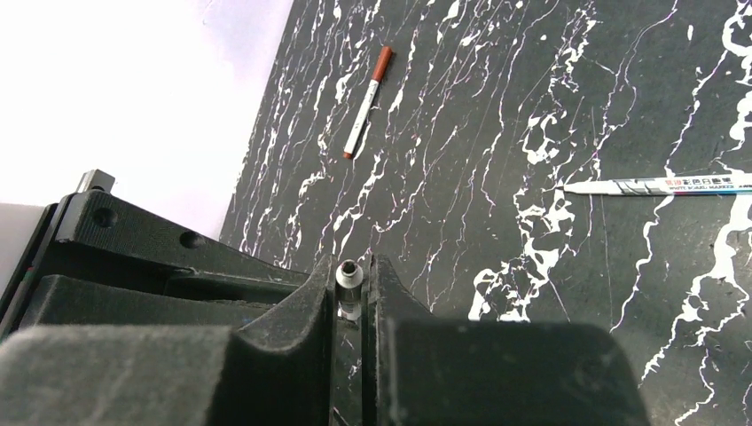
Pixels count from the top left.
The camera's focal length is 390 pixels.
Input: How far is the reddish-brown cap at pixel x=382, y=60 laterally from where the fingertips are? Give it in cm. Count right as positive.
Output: +2.2
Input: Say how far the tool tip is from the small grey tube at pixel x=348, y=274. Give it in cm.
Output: 1.9
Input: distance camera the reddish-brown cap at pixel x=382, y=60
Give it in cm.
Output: 46.0
